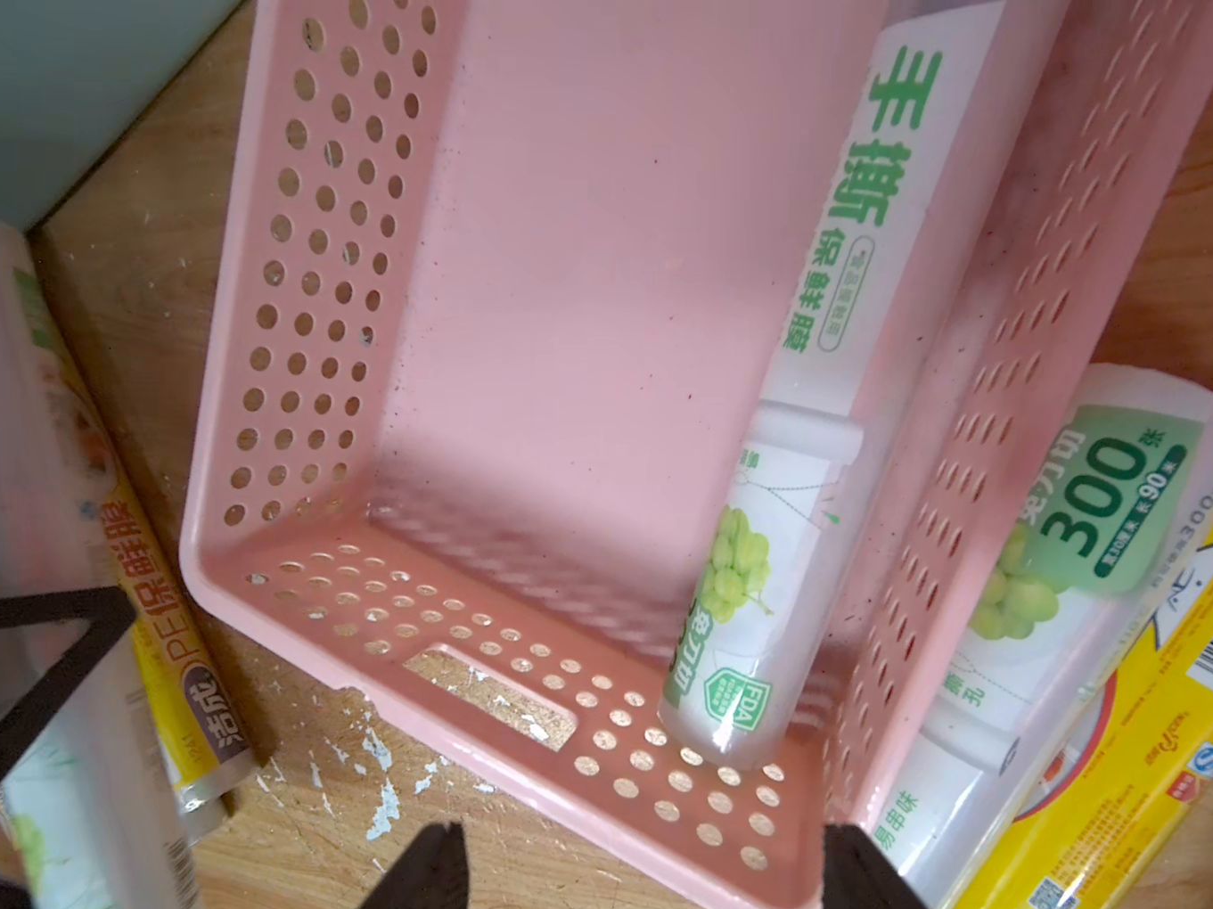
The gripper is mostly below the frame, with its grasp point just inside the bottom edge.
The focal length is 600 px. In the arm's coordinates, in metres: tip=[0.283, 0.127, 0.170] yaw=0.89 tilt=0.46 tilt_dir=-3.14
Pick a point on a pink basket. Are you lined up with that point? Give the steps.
Pink basket: pixel (533, 187)
Where the gripper would land: (760, 650)
Offset right in the image ≈ -0.104 m
Offset up in the image ≈ 0.163 m
Image right, in the arm's axes = (cos(yaw), sin(yaw)) = (cos(0.89), sin(0.89)) = (0.629, 0.777)
Image up, in the arm's axes = (-sin(yaw), cos(yaw)) = (-0.777, 0.629)
Move = offset right * image right + offset up * image up = -0.104 * (0.629, 0.777) + 0.163 * (-0.777, 0.629) = (-0.192, 0.022) m
New position = tip + move = (0.283, 0.127) + (-0.192, 0.022) = (0.091, 0.149) m
Length of the move = sqrt((-0.192)^2 + 0.022^2) = 0.193 m
Lined up (within 0.02 m)? 0.193 >= 0.02, so no
